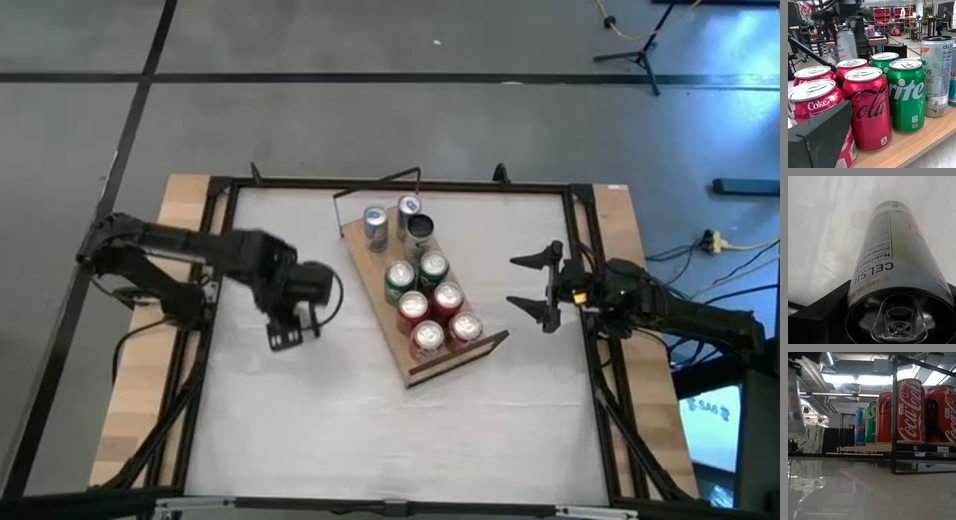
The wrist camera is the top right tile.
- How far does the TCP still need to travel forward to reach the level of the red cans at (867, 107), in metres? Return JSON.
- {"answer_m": 0.089}
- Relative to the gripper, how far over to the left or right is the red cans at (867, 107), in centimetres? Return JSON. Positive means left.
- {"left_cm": 4.6}
